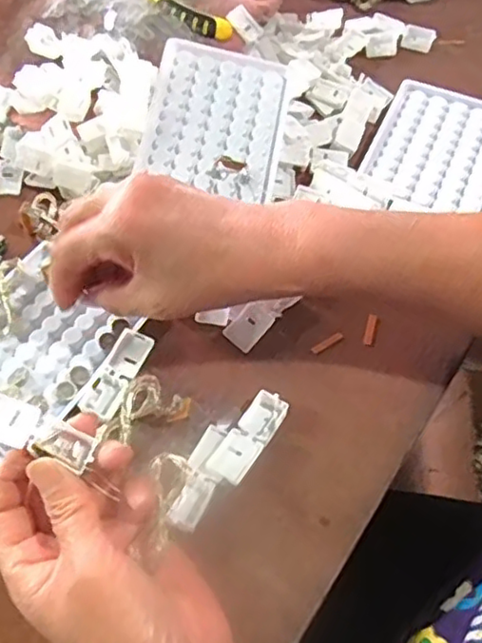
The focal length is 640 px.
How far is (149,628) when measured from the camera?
0.251m

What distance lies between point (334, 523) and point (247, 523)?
0.044m

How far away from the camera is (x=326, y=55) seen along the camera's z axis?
0.537 meters

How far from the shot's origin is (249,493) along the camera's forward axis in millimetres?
333

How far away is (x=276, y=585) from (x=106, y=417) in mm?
124

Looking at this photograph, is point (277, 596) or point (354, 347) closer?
point (277, 596)

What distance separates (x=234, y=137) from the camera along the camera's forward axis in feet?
1.455

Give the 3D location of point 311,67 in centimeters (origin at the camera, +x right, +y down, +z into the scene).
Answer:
(5.7, -20.5, 51.1)

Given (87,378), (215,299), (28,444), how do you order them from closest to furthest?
(28,444) → (215,299) → (87,378)

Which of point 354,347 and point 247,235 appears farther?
point 354,347

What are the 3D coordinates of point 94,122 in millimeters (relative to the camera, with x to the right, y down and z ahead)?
(-103, -140, 442)

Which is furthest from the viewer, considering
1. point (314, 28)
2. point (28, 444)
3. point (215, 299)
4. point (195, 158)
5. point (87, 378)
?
point (314, 28)

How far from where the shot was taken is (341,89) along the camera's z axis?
1.664ft

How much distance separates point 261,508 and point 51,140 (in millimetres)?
283

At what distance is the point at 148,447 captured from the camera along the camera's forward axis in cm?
34.7

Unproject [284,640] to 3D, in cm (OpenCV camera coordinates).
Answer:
(2.0, 14.7, 30.0)

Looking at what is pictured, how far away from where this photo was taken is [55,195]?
0.447 m

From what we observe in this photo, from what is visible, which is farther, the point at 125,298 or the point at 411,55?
the point at 411,55

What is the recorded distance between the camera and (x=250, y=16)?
1.637 feet

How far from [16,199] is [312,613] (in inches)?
13.04

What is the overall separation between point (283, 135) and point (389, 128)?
0.091 m

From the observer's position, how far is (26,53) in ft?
1.581

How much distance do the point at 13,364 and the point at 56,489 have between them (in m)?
0.120
